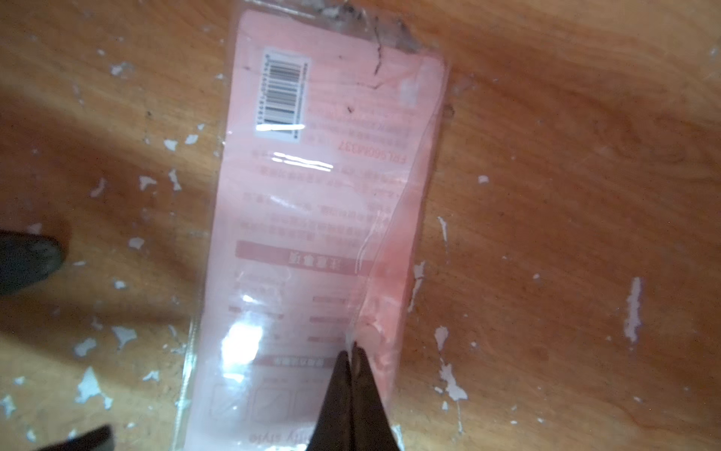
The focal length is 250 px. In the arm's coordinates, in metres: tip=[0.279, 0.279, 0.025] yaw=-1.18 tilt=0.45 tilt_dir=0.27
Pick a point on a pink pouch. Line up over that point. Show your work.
Pink pouch: pixel (334, 118)
Spot straight below the gripper: (352, 348)
Error right in the picture: about -0.009 m
Error up in the picture: about 0.089 m
Picture right, in the arm's axes = (cos(yaw), sin(yaw)) = (cos(-1.18), sin(-1.18)) = (0.381, -0.925)
Picture up, in the arm's axes = (-sin(yaw), cos(yaw)) = (0.925, 0.381)
Move = error right * picture right + error up * picture up = -0.009 * (0.381, -0.925) + 0.089 * (0.925, 0.381) = (0.079, 0.042) m
Goal = tip + move = (0.279, 0.279) + (0.079, 0.042) = (0.358, 0.321) m
Distance to move = sqrt(0.079^2 + 0.042^2) = 0.089 m
Already lined up (within 0.02 m)? 0.089 >= 0.02, so no
